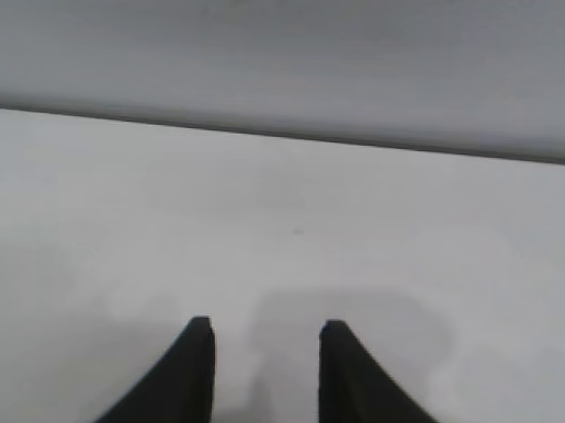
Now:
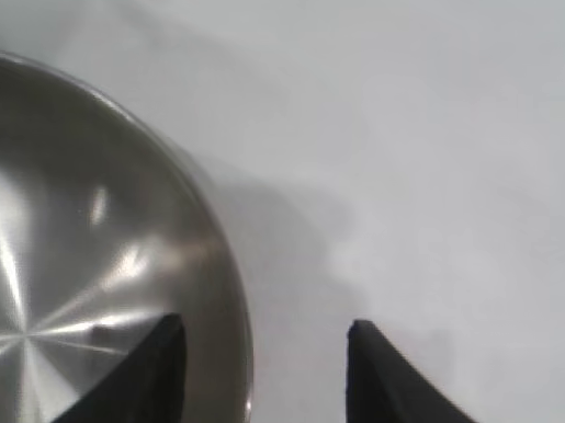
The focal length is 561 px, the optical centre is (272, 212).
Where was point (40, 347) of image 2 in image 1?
out of view
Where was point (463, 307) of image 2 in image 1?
out of view
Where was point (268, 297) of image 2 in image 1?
out of view
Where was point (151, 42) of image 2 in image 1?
out of view
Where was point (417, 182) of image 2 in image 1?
out of view
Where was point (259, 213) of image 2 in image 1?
out of view
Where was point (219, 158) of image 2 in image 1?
out of view
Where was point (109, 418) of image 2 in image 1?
on the gripper
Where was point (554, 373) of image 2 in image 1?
out of view
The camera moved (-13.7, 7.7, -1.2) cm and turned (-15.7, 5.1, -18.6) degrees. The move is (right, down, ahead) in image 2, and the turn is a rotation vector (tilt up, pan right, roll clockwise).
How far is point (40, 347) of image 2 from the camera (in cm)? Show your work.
In image 1: out of view, so can't triangulate
Depth by eye ≈ 26.2 cm
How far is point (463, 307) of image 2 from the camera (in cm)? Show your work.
In image 1: out of view, so can't triangulate
Depth by eye ≈ 26.6 cm
